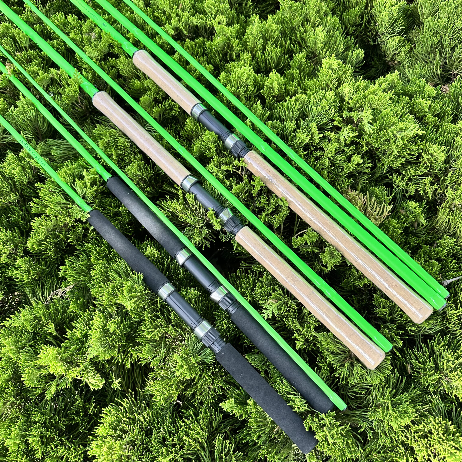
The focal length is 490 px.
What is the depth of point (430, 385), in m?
0.720
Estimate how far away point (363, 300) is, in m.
0.774
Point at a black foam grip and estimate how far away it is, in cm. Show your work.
Pixel: (266, 398)
Opposite edges: (222, 349), (312, 448)
Apparent span = √((312 − 222)² + (448 − 349)²) = 134 px
Physical span ≈ 19.2 cm
Distance from the camera = focal length × physical span ÷ apparent span = 490 × 19.2 ÷ 134 = 70.2 cm
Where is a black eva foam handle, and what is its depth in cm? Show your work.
Pixel: (223, 352)
Opposite edges: (90, 212), (313, 446)
Apparent span = √((313 − 90)² + (446 − 212)²) = 323 px
Physical span ≈ 47.8 cm
Distance from the camera = focal length × physical span ÷ apparent span = 490 × 47.8 ÷ 323 = 72.5 cm
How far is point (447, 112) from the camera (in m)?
0.844
